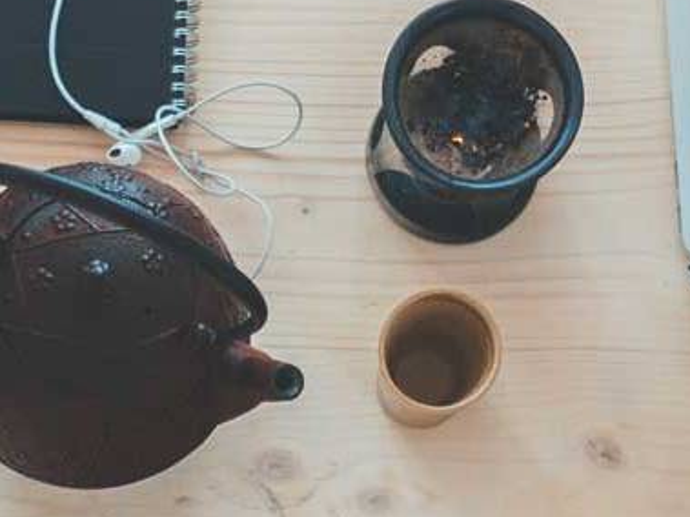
Q: Edge to edge, how wide is the small ceramic cup at (436, 357) (centimeters)? Digits only.
A: 5.5
